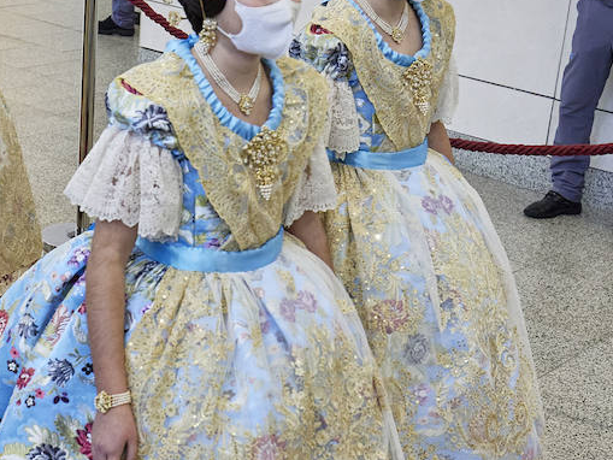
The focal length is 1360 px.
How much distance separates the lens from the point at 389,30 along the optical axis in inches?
117

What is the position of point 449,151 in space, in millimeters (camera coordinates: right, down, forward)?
(321, -178, 3104)

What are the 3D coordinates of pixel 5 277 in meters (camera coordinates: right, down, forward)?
(-0.99, 0.16, 4.41)

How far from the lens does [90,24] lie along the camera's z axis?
482 cm

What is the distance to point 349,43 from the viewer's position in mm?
2913

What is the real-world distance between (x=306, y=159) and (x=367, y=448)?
1.68ft

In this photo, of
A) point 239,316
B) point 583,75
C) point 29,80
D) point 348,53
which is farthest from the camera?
point 29,80

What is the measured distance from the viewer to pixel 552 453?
3.98 meters

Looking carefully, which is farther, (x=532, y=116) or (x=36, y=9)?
(x=36, y=9)

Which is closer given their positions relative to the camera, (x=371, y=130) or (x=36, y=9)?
(x=371, y=130)

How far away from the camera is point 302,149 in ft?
7.70

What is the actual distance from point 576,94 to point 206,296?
406cm

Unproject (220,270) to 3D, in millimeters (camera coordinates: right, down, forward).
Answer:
(-144, 68, 2268)

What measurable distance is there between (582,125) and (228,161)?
4082mm

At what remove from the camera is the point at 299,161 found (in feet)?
7.72

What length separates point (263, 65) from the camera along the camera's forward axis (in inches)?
93.8

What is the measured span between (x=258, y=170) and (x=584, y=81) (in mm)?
3936

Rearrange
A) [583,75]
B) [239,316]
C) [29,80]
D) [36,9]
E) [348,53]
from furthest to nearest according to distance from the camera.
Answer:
[36,9], [29,80], [583,75], [348,53], [239,316]

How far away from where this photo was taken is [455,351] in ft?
9.38

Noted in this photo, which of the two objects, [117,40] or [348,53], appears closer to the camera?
[348,53]

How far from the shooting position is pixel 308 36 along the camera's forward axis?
2.92m

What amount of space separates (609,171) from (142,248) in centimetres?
422

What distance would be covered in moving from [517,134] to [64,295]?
4438 mm
